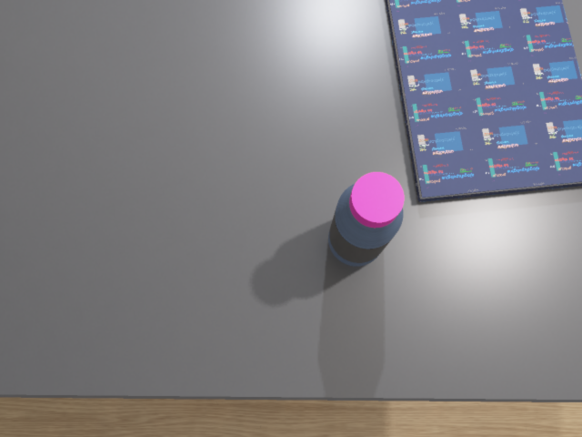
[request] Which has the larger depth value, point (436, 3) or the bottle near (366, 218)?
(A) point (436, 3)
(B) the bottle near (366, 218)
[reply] (A)
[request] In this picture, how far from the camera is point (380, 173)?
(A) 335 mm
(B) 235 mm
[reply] (A)
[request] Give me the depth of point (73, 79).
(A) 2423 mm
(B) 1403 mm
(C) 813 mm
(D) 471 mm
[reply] (D)
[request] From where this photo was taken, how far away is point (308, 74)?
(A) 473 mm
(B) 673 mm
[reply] (A)
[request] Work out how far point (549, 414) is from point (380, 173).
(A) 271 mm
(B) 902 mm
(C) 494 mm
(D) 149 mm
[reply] (B)
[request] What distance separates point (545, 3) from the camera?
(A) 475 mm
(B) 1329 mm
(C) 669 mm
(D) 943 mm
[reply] (A)
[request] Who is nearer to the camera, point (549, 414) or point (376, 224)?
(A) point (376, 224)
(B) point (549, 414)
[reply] (A)
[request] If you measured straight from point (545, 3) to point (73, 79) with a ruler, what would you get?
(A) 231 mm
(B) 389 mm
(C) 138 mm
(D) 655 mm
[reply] (B)
